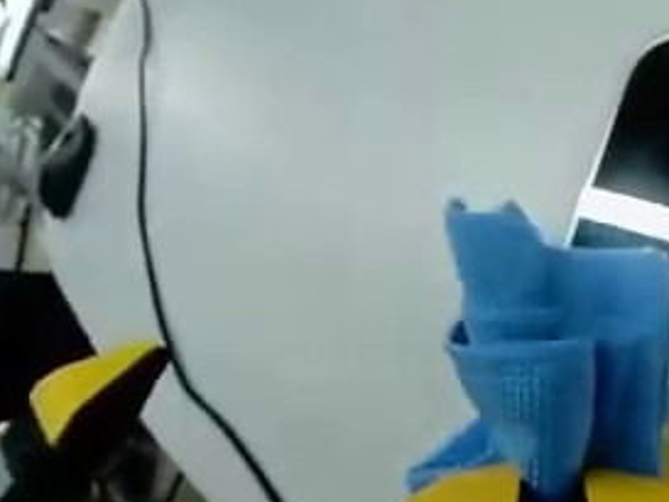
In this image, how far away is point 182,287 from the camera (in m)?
0.270

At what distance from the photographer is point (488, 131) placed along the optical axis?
0.157 meters

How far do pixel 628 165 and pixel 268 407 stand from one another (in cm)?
16.4

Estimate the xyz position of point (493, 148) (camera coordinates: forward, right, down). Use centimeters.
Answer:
(15.5, 4.9, -3.3)

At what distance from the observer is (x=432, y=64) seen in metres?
0.179

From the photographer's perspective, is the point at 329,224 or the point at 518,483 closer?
the point at 518,483

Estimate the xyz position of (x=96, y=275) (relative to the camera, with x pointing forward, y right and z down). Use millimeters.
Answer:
(368, -187, 19)

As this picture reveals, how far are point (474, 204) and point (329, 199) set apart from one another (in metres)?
0.064

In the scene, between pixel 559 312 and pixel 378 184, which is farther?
pixel 378 184

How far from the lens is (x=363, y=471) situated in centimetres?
17.1

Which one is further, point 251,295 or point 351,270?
point 251,295

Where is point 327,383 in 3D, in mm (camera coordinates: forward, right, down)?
(187, -4, 48)

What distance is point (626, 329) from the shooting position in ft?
0.298

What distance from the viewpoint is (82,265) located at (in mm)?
398

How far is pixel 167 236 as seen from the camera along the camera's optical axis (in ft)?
0.953

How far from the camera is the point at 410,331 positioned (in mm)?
165

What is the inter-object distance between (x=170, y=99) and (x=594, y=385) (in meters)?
0.317

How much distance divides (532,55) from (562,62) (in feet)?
0.037

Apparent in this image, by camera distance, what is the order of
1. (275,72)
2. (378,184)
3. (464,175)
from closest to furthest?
(464,175), (378,184), (275,72)

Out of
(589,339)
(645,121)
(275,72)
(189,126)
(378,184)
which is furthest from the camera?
(189,126)

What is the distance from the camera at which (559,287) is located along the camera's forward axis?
3.76 inches

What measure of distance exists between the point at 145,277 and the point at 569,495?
27.0cm

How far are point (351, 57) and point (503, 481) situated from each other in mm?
175
